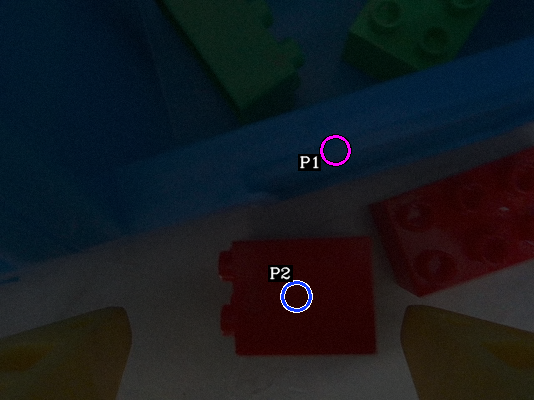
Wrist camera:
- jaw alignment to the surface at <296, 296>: right: 1 centimeter, then up: 1 centimeter
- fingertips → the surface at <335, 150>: 5 centimeters
